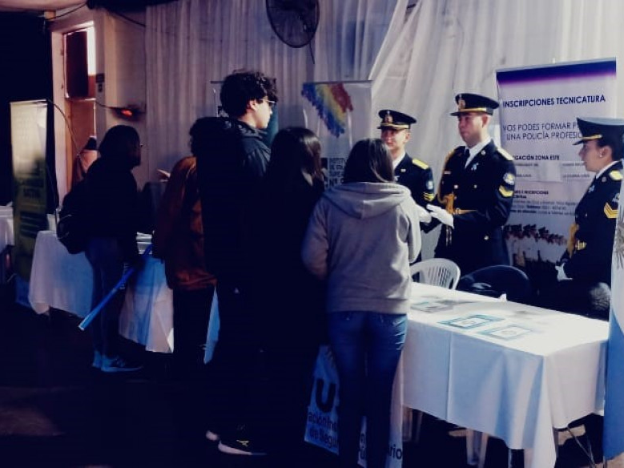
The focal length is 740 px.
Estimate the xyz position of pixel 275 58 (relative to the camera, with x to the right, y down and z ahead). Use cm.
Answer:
(-32, -157, 667)

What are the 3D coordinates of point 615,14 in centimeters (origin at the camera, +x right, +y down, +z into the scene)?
(176, -128, 415)

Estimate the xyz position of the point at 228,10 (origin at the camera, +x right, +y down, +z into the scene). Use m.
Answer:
(-0.78, -2.13, 7.15)

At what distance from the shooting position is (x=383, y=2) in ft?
18.2

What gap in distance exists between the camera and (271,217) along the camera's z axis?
96.2 inches

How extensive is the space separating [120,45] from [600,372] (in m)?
7.34

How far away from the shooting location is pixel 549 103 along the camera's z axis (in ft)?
13.1

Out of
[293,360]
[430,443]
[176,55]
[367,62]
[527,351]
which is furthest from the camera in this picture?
[176,55]

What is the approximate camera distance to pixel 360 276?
7.51 feet

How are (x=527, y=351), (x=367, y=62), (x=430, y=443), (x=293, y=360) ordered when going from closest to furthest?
(x=527, y=351), (x=293, y=360), (x=430, y=443), (x=367, y=62)

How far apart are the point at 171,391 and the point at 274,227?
1.71 meters

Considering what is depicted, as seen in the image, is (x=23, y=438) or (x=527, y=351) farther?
(x=23, y=438)

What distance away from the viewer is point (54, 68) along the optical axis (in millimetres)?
9828

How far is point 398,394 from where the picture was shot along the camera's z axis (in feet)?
8.09

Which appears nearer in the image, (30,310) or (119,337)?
(119,337)

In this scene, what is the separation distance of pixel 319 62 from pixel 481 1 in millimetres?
1678

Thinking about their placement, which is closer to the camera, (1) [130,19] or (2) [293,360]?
(2) [293,360]

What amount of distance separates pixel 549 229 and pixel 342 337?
2.20 metres

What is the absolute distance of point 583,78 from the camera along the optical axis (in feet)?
12.4

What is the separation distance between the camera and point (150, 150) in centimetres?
832

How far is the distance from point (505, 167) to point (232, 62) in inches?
161

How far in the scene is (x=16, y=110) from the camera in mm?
5372

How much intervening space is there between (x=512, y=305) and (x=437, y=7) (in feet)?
9.81
